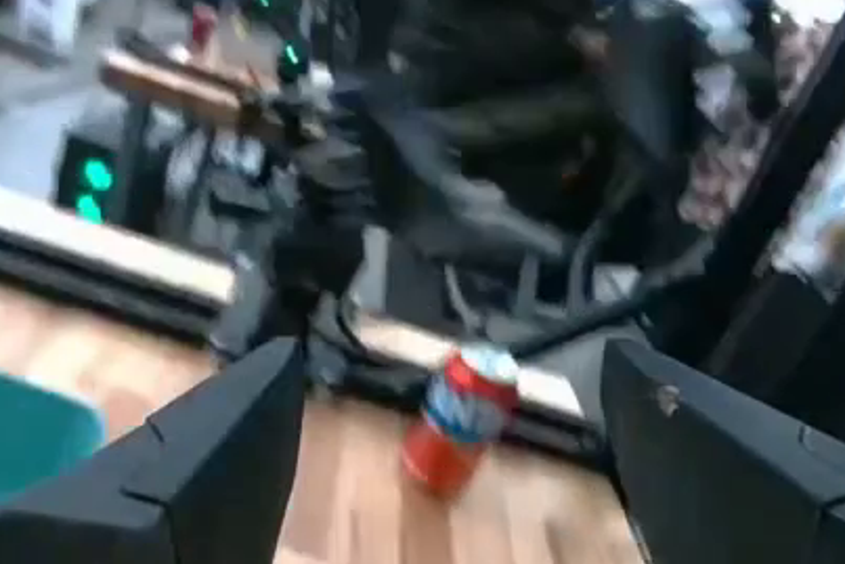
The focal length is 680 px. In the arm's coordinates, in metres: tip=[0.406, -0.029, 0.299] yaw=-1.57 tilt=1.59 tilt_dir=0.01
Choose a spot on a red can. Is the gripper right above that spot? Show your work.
Red can: at (474, 386)
Where the gripper would land: below the image
Gap right in the image: about 0.117 m
Gap up in the image: about 0.374 m
Image right, in the arm's axes = (cos(yaw), sin(yaw)) = (cos(-1.57), sin(-1.57)) = (0.001, -1.000)
Image up, in the arm's axes = (-sin(yaw), cos(yaw)) = (1.000, 0.001)
Move = gap right * image right + gap up * image up = 0.117 * (0.001, -1.000) + 0.374 * (1.000, 0.001) = (0.374, -0.117) m
Target = tip + move = (0.406, -0.029) + (0.374, -0.117) = (0.780, -0.146) m
Distance to move = sqrt(0.374^2 + (-0.117)^2) = 0.392 m
Lined up (within 0.02 m)? 0.392 >= 0.02, so no
